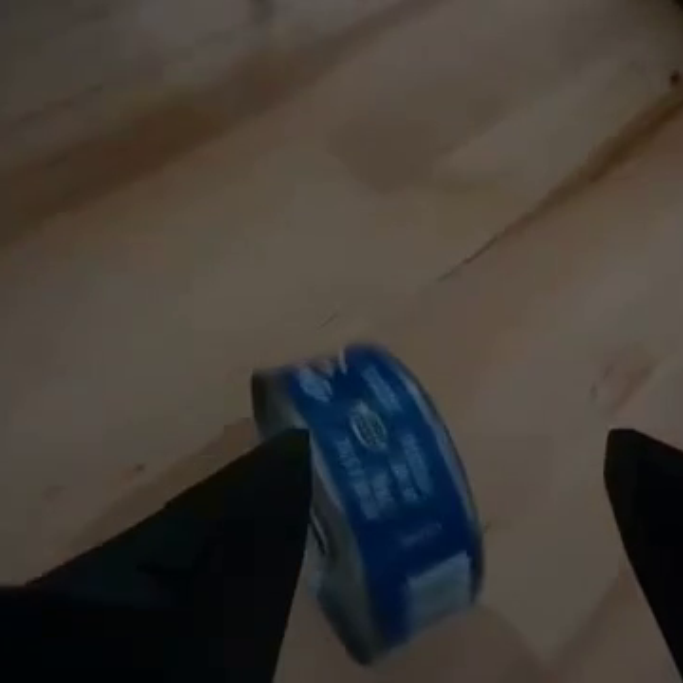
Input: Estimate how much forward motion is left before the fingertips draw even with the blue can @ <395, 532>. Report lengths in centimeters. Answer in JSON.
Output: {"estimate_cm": 1.8}
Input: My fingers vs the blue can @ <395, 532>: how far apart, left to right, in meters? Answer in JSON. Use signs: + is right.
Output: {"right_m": -0.014}
